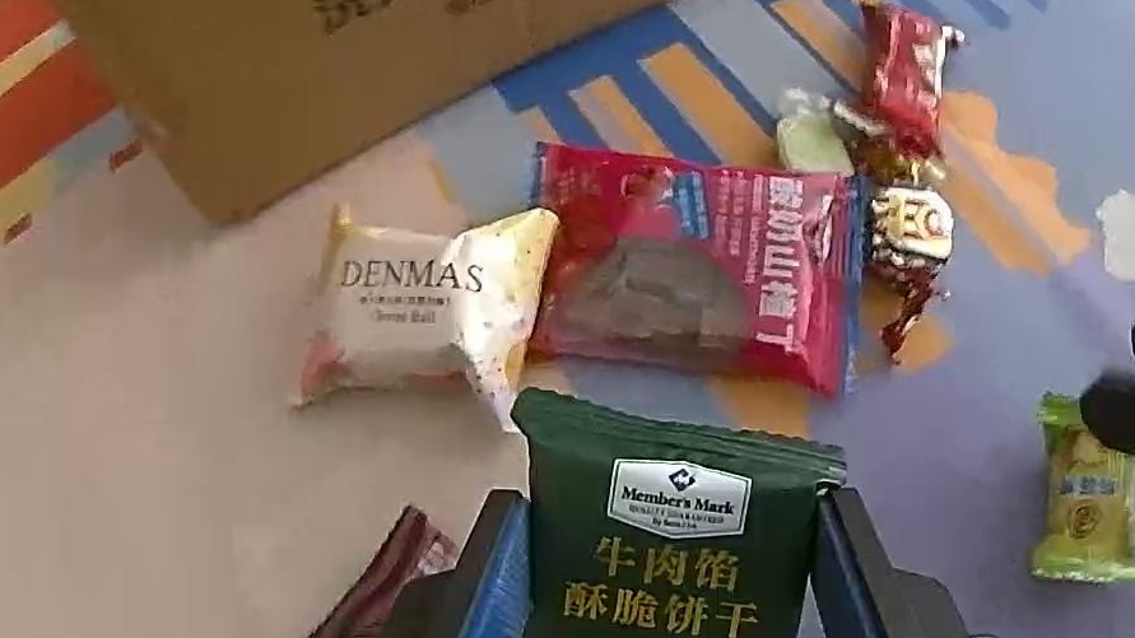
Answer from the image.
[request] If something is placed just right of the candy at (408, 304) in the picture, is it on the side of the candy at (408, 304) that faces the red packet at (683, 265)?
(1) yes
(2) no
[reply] 1
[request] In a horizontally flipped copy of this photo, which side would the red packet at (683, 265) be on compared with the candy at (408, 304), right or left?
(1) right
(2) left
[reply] 2
